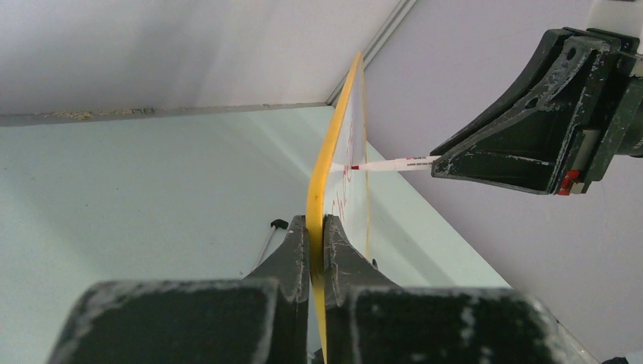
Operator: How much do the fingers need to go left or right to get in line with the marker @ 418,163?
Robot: In the left-right direction, the marker @ 418,163 is displaced from the claw by 7.6 centimetres right.
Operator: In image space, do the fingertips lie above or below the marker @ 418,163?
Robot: In the photo, the fingertips are below the marker @ 418,163.
